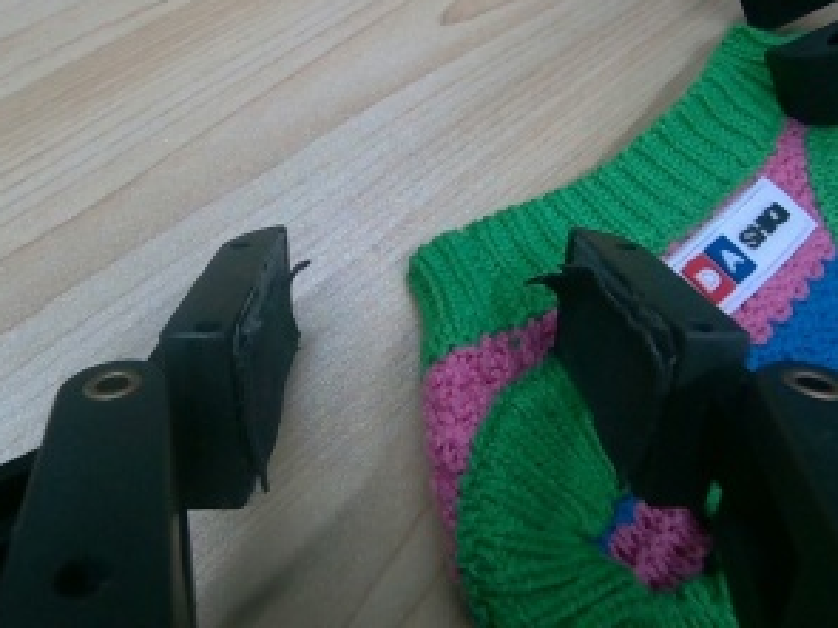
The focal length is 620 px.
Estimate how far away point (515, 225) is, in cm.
11.1
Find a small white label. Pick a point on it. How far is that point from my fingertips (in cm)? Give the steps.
Where the fingertips would meet: pixel (438, 298), depth ≈ 11.2 cm
Small white label: pixel (728, 260), depth ≈ 11.4 cm
Forward = object depth - fingertip depth = 11.4 - 11.2 = 0.2 cm
Right of the fingertips ≈ 5.4 cm
Down from the fingertips ≈ -0.7 cm
Straight-line distance = √(forward² + right² + down²) = √(0.2² + 5.4² + (-0.7)²) = 5.4 cm
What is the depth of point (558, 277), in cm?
9.3
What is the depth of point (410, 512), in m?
0.098
